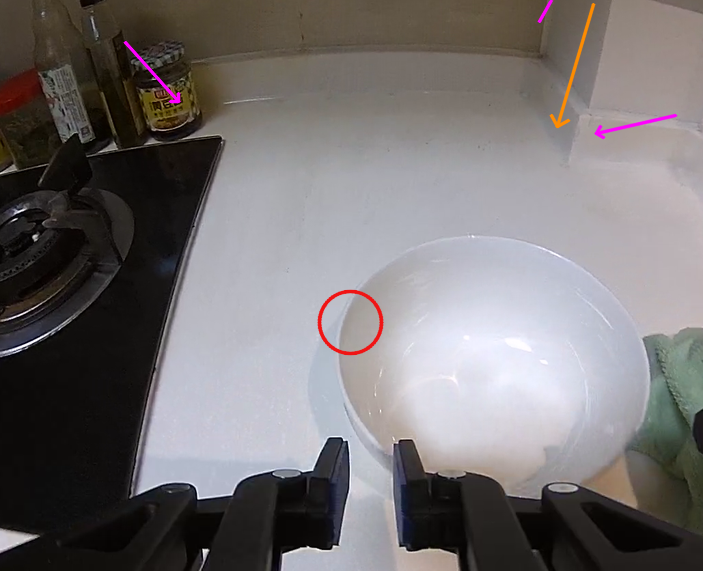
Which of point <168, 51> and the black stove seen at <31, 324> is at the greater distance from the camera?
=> It would be point <168, 51>.
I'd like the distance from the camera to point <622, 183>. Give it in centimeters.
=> I'd estimate 44.4 cm.
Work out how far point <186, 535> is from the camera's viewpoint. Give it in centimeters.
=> I'd estimate 8.0 cm.
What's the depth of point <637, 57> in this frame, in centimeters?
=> About 38.9 cm from the camera.
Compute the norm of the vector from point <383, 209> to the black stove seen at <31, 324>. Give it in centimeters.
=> ~29.7 cm
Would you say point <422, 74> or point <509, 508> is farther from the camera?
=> Point <422, 74>.
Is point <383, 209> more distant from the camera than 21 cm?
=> Yes
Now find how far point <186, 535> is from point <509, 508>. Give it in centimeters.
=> About 5.9 cm.
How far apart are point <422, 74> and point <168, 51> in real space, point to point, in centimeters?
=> Estimated: 28.1 cm.
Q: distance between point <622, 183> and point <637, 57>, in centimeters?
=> Approximately 12.8 cm.
